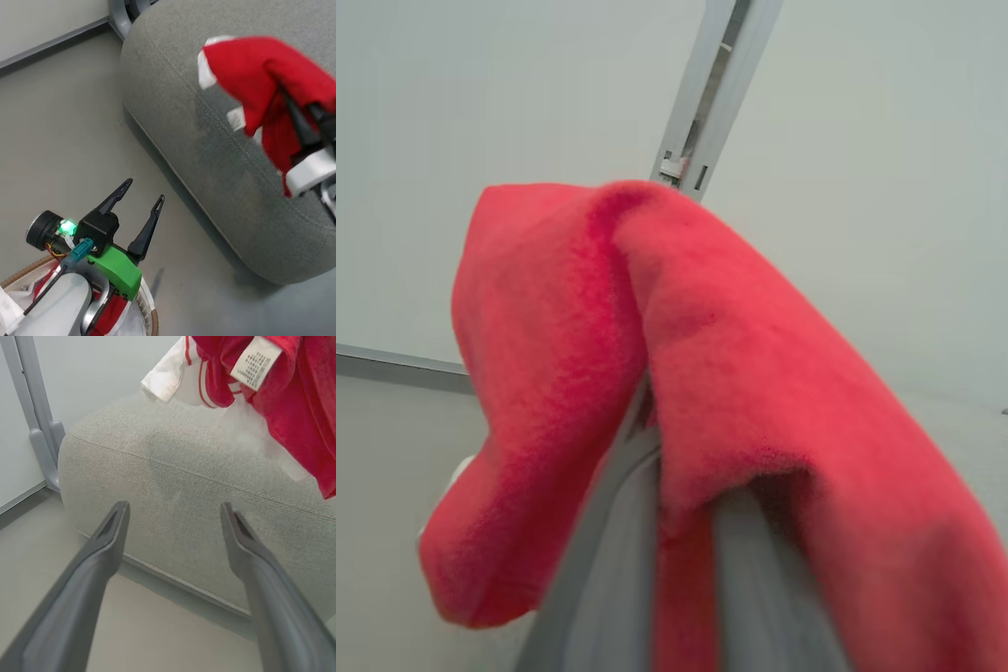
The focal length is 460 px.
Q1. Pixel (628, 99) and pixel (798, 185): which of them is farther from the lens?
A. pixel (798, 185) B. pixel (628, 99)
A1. A.

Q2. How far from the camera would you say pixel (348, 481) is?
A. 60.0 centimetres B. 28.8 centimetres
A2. A.

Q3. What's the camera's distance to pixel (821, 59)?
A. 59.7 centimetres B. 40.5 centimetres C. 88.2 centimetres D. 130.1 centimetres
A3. A.

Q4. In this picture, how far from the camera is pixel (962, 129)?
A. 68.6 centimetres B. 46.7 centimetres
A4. A.

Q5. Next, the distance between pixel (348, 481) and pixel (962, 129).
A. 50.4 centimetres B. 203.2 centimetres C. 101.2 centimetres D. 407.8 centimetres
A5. C.

